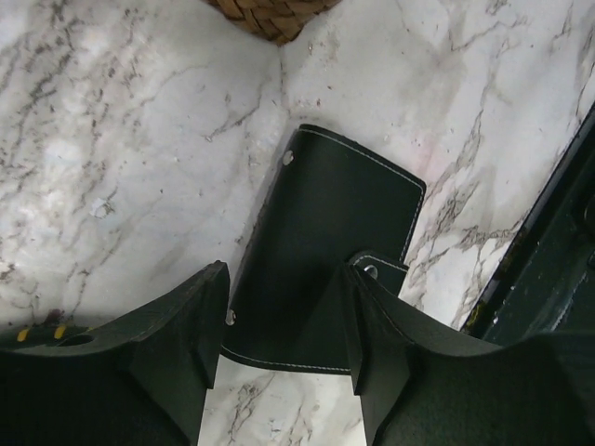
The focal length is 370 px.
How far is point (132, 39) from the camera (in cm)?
13.1
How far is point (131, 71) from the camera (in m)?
0.133
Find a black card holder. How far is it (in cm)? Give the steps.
Location: (341, 204)
Opposite edges: (286, 370), (367, 149)
Size in the image = sqrt((367 - 286)^2 + (370 - 149)^2) = 235 px
Real size ≈ 10.7 cm
Depth = focal length * real size / size in the image = 370 * 10.7 / 235 = 16.8 cm
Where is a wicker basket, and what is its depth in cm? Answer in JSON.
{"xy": [277, 20], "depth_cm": 13.3}
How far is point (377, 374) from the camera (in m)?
0.086
